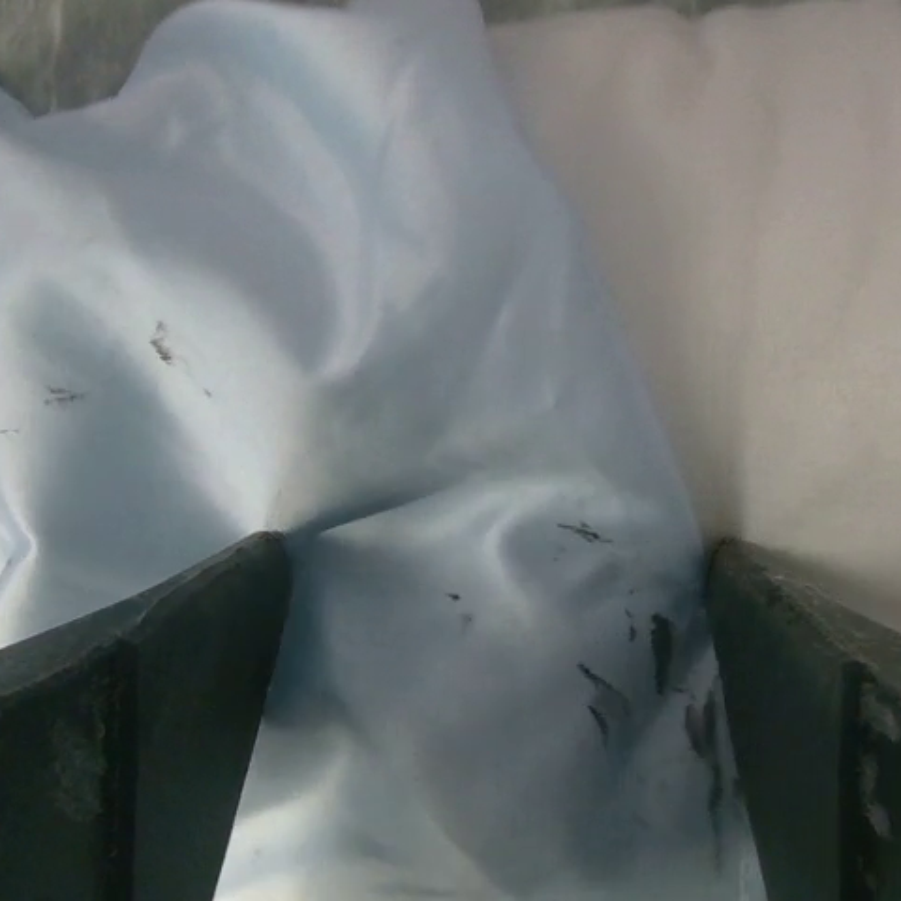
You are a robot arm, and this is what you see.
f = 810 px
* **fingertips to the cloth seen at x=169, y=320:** 7.4 centimeters
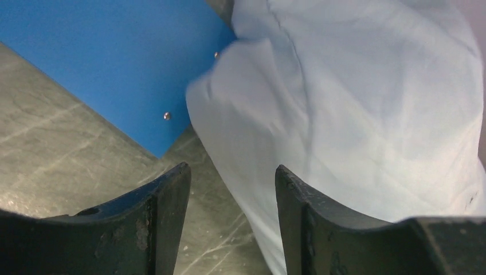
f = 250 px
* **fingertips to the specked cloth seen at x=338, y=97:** 9.6 centimeters
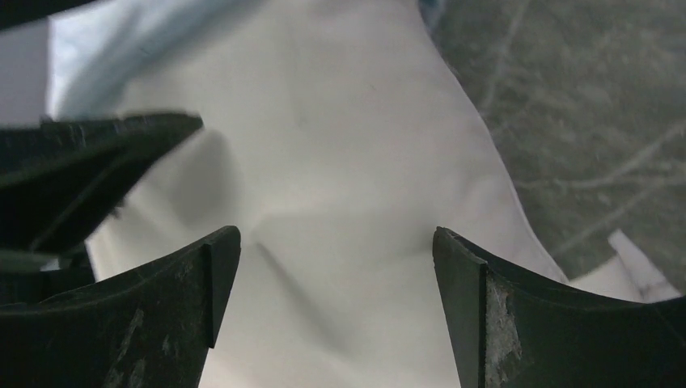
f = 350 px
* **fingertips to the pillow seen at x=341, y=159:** 3.3 centimeters
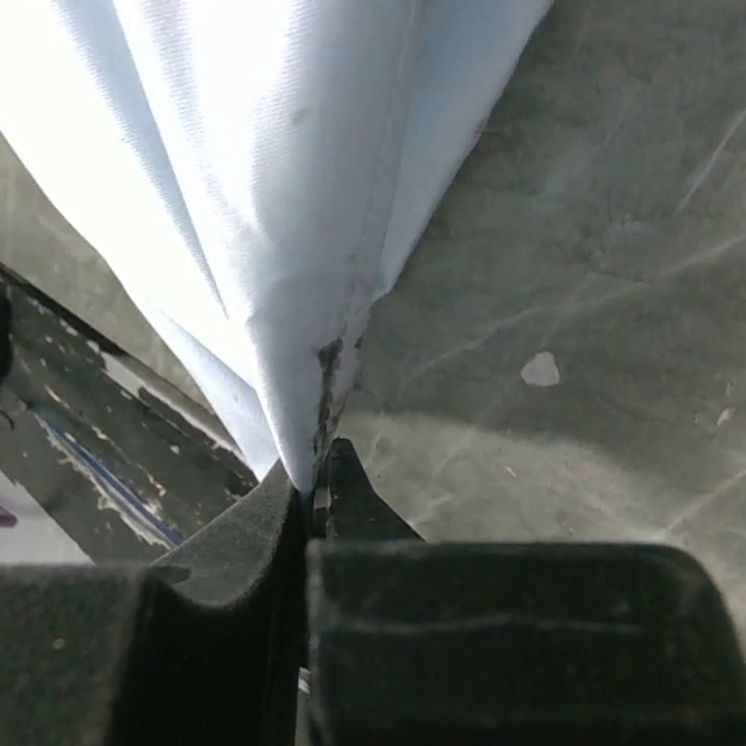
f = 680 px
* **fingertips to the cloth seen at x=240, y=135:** 7.0 centimeters
